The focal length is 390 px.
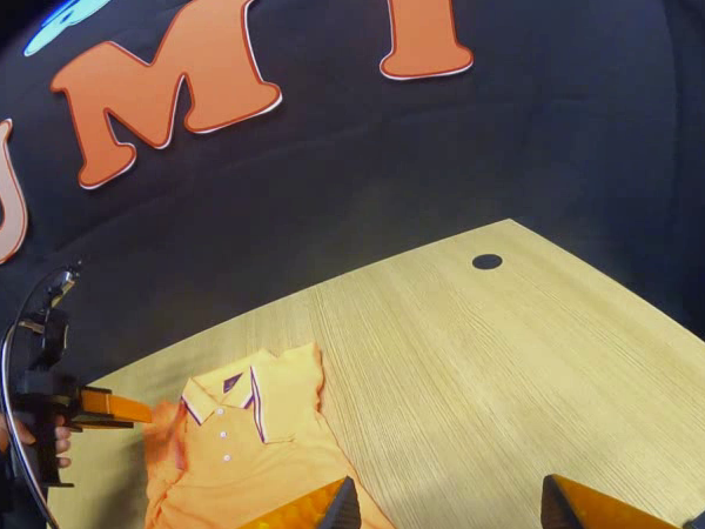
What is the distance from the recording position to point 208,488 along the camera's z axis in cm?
33.8

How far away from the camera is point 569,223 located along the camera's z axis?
714 mm

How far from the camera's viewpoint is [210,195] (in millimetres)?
593

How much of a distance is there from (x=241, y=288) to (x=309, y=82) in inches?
16.79

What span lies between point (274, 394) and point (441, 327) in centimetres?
24.5

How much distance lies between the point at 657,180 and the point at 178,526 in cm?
93.6

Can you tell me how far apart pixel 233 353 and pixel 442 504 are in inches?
17.92

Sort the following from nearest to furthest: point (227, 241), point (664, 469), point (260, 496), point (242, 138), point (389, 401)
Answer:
point (664, 469) < point (260, 496) < point (389, 401) < point (242, 138) < point (227, 241)

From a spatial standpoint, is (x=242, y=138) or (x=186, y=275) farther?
(x=186, y=275)

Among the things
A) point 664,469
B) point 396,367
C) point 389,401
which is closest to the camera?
point 664,469

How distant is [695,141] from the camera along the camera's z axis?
1.337 ft

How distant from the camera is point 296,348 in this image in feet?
1.71

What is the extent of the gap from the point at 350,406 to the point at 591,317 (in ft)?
1.08

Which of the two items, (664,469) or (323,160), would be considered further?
(323,160)

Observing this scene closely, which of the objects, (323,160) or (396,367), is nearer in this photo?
(396,367)

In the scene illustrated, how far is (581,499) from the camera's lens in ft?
0.28

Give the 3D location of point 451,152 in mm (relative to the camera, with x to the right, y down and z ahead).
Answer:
(162, -229, 622)

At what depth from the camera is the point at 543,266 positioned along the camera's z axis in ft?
1.80

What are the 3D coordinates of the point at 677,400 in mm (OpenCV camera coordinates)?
(318, 141, 244)

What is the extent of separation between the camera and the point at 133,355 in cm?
71.0

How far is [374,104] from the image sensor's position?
556 mm

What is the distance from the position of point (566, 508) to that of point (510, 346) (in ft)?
1.15

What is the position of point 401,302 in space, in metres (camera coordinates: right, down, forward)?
(0.076, 0.067, 0.581)
